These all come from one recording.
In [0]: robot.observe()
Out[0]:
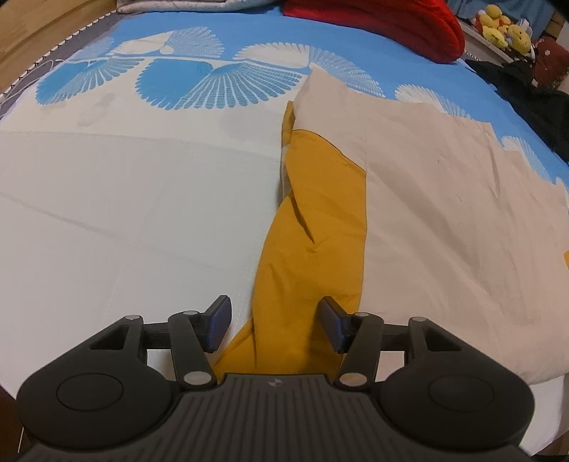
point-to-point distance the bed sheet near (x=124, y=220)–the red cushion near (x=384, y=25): 32.1 inches.
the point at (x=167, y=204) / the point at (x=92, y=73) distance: 16.1 inches.
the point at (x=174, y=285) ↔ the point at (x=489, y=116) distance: 31.0 inches.
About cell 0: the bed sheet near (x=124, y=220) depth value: 8.9 inches.
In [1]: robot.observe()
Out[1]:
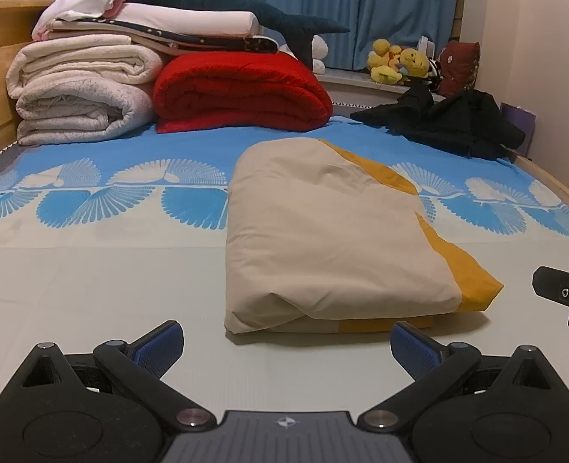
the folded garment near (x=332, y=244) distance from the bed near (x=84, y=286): 13.0 inches.
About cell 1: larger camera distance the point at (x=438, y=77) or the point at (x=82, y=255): The point at (x=438, y=77).
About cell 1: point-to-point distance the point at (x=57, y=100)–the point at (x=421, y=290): 45.6 inches.
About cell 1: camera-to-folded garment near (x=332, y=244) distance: 13.4 inches.
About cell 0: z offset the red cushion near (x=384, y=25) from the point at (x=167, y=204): 11.7 inches.
